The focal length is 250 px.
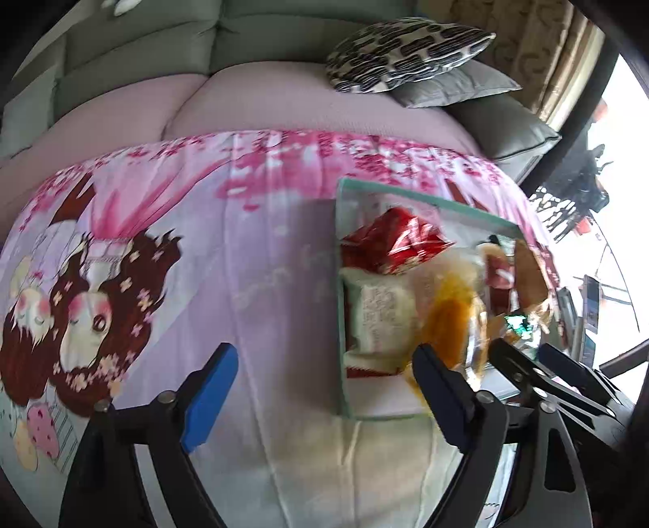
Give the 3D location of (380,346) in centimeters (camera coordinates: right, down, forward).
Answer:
(4.0, 4.7, 16.8)

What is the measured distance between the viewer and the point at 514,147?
1.448 feet

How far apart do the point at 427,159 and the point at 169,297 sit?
0.428 m

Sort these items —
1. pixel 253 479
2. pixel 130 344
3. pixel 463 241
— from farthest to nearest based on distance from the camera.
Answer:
pixel 463 241 → pixel 130 344 → pixel 253 479

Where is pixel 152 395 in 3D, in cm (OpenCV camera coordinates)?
(-13.4, 9.0, 14.6)

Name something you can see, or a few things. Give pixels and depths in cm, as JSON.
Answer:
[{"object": "pink printed cloth", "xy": [183, 244], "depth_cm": 21.3}, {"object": "tray", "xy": [339, 284], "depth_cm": 18.8}, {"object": "yellow pack", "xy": [450, 321], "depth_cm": 15.0}]

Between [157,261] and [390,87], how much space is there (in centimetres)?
58.3

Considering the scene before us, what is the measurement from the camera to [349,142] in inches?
13.83

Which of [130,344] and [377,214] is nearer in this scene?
[130,344]

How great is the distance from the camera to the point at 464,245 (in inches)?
10.96

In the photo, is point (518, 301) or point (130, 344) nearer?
point (130, 344)

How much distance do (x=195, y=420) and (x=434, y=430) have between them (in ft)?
0.617

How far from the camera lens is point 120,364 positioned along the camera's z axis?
14.9 centimetres

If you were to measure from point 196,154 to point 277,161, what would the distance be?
4.72 inches

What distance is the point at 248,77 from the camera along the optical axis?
18.22 inches

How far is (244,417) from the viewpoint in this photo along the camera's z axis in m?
0.155

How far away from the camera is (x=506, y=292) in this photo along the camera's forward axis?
18.3 cm

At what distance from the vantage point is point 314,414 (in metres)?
0.165
